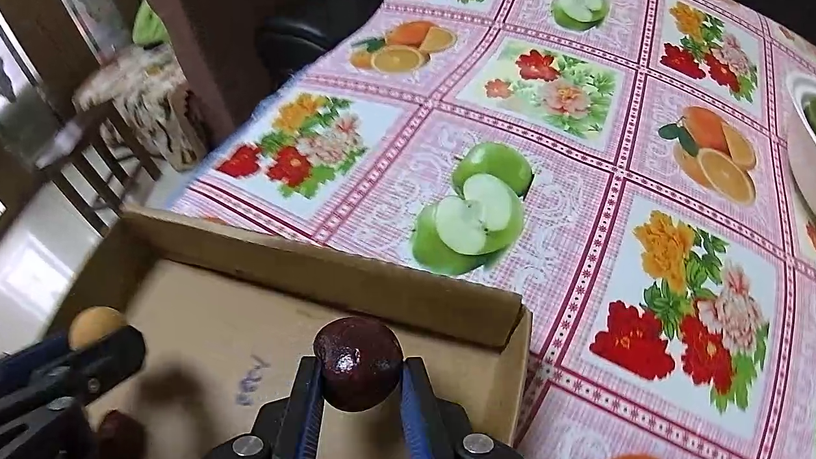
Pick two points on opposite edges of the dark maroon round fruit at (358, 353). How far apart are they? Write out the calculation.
Actual size: about 2.9 cm
Edges: (350, 317), (370, 408)
Apparent size = sqrt((370 - 350)^2 + (408 - 317)^2) = 93 px
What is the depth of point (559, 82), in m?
0.228
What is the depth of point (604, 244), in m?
0.164
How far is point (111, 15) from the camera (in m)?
2.090
